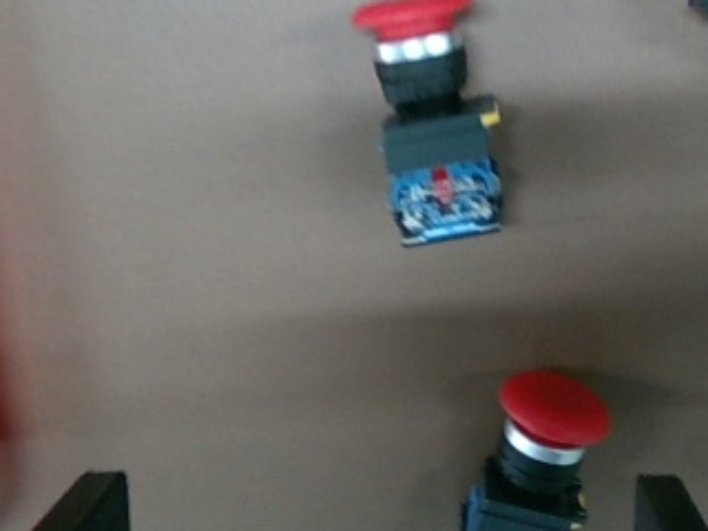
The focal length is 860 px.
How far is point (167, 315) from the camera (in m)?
0.317
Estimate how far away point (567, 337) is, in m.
0.314
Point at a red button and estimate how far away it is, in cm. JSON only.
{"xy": [556, 412], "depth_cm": 30.0}
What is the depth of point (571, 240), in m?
0.306
